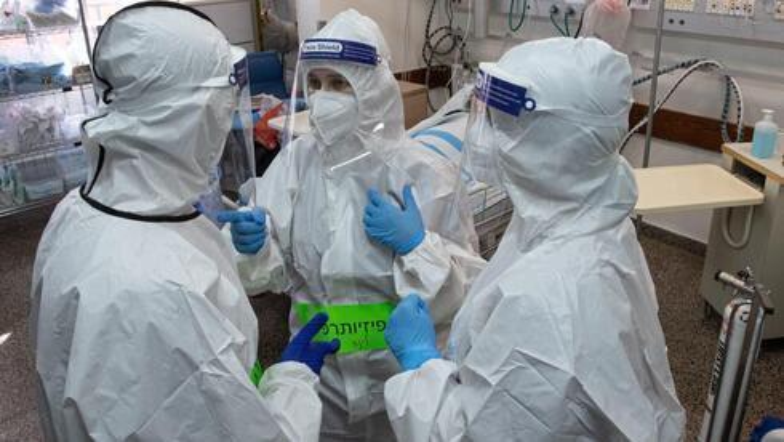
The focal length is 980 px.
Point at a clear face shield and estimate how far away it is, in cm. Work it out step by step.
Pixel: (234, 146)
Opposite edges: (216, 223), (244, 50)
Apparent span = √((244 - 216)² + (223 - 50)²) = 175 px
Actual span ≈ 32.3 cm
Distance = focal length × actual span / apparent span = 980 × 32.3 / 175 = 180.9 cm
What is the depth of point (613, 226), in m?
1.564
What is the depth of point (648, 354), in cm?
154.1
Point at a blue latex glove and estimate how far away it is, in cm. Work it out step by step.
Pixel: (412, 333)
Opposite edges: (408, 295), (415, 369)
Apparent span = √((415 - 408)² + (369 - 295)²) = 74 px
Actual span ≈ 13.3 cm
Distance = focal length × actual span / apparent span = 980 × 13.3 / 74 = 176.1 cm
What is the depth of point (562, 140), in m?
1.523
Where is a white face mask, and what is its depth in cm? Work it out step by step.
Pixel: (333, 116)
Opposite edges: (328, 144), (335, 93)
Apparent span = √((335 - 328)² + (144 - 93)²) = 51 px
Actual span ≈ 10.7 cm
Distance = focal length × actual span / apparent span = 980 × 10.7 / 51 = 205.6 cm
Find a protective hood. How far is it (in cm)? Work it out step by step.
Pixel: (567, 138)
Opposite edges: (565, 234), (567, 39)
Apparent span = √((567 - 565)² + (234 - 39)²) = 195 px
Actual span ≈ 30.7 cm
Distance = focal length × actual span / apparent span = 980 × 30.7 / 195 = 154.3 cm
